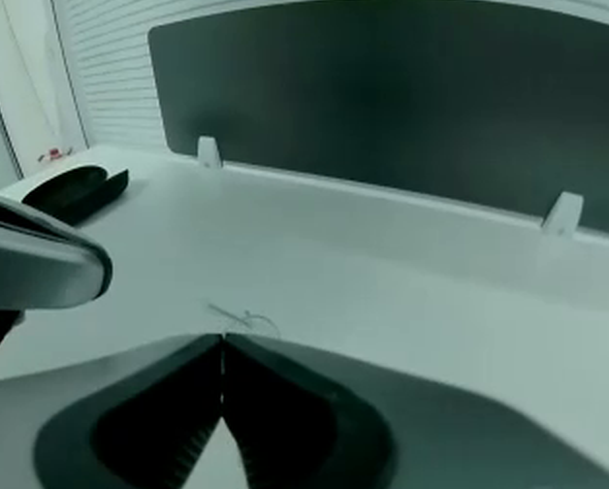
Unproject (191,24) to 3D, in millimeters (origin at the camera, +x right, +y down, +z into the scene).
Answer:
(-147, -313, 321)

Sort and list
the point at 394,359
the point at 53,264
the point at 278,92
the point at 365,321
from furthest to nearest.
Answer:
1. the point at 278,92
2. the point at 365,321
3. the point at 394,359
4. the point at 53,264

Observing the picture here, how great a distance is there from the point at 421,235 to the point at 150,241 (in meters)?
0.313

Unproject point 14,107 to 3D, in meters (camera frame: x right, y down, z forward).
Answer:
(-1.292, -0.591, 0.811)

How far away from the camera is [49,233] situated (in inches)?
3.96

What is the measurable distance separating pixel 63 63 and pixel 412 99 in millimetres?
744

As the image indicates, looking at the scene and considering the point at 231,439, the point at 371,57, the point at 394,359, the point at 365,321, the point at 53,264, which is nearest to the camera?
the point at 53,264

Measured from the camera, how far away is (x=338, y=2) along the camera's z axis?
0.876 ft

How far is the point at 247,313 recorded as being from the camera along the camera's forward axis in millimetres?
250

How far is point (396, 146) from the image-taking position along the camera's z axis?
35.4cm

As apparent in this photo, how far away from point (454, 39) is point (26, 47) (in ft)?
5.794

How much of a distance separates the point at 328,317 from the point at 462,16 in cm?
31.9

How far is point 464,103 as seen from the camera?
0.297 meters

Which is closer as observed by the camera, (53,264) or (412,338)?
(53,264)

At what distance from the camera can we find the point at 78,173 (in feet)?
1.277

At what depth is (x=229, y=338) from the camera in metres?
0.105

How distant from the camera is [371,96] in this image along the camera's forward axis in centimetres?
32.5

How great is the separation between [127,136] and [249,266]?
1.575ft

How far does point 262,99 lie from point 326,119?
0.304 ft

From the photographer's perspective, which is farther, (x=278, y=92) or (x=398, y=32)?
(x=278, y=92)

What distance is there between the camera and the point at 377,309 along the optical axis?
261 millimetres

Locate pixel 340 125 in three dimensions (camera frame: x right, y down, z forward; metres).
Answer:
(0.050, -0.149, 0.359)
